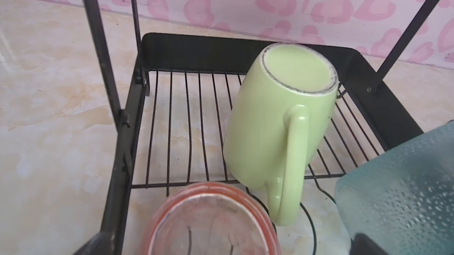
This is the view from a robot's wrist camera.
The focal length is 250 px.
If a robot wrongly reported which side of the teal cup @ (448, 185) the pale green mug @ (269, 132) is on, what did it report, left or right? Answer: Right
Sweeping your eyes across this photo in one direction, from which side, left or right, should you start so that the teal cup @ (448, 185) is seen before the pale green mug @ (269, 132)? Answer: Right
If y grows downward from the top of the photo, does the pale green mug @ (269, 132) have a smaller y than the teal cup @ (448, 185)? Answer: Yes
